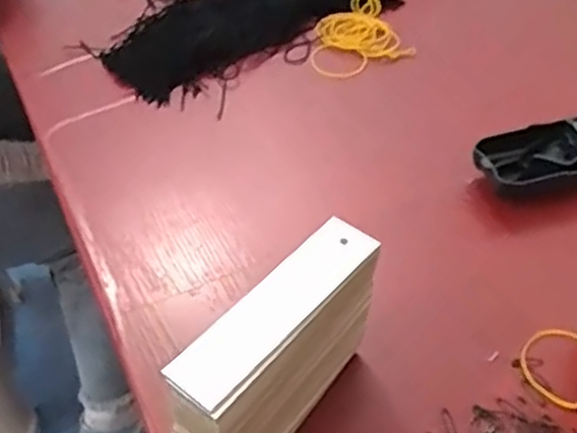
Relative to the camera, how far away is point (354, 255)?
384 mm

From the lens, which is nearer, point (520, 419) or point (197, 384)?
point (197, 384)

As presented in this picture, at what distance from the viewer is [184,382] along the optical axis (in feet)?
1.095

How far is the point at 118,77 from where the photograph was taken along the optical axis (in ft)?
2.030

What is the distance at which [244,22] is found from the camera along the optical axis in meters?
0.657

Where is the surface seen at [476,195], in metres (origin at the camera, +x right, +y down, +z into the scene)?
(0.138, -0.015, 0.539)

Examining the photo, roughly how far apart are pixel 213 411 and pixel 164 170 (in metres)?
0.267

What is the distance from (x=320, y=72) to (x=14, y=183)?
43.8cm

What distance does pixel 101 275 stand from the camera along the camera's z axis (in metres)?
0.466

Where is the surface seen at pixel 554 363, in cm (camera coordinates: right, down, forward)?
(15.5, 8.5, 43.2)

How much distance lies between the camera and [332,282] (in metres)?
0.372

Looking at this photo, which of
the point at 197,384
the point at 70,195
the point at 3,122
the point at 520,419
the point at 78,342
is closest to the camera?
the point at 197,384

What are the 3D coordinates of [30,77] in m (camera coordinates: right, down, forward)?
(-0.219, -0.118, 0.627)

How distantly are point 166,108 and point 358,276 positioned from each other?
0.920ft

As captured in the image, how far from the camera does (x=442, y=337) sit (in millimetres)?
562

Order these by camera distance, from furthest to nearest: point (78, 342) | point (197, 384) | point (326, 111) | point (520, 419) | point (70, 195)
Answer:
point (78, 342)
point (326, 111)
point (70, 195)
point (520, 419)
point (197, 384)

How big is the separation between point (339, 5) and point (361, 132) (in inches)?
6.32

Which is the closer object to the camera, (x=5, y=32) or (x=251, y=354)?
(x=251, y=354)

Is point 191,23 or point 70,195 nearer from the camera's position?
point 70,195

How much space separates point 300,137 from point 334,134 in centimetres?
2.8

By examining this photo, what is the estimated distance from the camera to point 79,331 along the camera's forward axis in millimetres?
1066

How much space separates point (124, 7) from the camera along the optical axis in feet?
2.263

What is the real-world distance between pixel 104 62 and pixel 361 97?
0.735 feet
